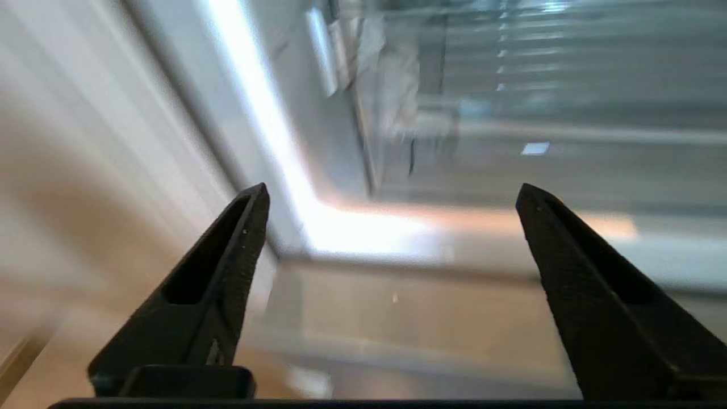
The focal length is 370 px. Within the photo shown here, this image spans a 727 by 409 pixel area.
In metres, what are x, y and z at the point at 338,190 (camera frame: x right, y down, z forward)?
(-0.018, -0.011, 0.246)

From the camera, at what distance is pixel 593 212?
224 millimetres

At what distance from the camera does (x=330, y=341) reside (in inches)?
9.45

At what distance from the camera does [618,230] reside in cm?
22.0

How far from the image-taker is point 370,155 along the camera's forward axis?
23.7 centimetres

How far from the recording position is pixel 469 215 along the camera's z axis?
9.26 inches

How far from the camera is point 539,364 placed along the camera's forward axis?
0.721ft

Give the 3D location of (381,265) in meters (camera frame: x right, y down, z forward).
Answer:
(0.012, 0.044, 0.271)

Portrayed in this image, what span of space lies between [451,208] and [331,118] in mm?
95

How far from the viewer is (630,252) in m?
0.224

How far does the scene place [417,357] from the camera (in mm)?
230

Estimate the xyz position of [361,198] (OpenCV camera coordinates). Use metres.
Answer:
(-0.003, -0.005, 0.246)

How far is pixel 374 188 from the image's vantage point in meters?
0.244
